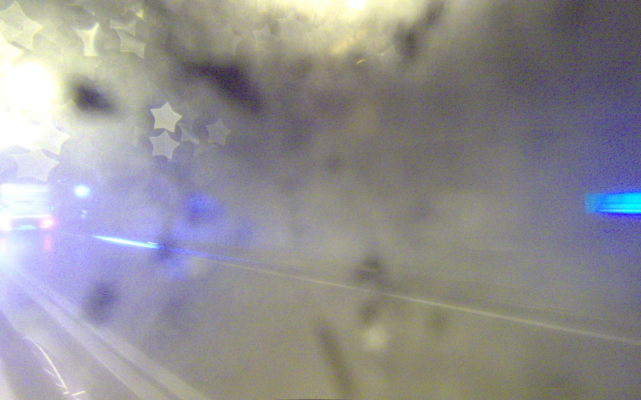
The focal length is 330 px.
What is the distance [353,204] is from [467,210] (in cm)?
254

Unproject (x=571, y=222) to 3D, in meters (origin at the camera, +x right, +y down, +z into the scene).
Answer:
(3.95, 0.35, 5.14)

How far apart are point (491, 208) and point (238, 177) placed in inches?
296

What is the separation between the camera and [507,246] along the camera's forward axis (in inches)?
222

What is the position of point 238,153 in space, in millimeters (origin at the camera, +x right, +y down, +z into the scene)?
(-2478, -1423, 10705)

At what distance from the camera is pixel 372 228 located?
7.38 meters

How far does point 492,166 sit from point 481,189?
1.40 ft

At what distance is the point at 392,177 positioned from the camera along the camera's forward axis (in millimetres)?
7150

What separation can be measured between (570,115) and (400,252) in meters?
3.63

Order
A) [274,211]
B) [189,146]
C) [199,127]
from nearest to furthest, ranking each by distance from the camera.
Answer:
[274,211] → [199,127] → [189,146]

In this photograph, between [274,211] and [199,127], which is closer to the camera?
[274,211]

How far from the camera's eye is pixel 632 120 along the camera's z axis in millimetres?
4703

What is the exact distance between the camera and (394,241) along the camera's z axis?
23.1 feet

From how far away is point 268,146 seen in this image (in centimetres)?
969

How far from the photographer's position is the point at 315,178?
8.65 m

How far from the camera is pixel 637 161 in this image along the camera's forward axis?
466 cm

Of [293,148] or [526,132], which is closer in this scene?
[526,132]

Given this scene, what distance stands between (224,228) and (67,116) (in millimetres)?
7877

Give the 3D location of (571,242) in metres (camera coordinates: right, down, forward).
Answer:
(3.90, 0.65, 5.09)

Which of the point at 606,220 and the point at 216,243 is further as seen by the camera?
the point at 216,243

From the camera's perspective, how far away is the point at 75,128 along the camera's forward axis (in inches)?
579

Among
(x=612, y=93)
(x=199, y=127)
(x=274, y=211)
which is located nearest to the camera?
(x=612, y=93)

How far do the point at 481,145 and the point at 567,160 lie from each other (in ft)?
4.18
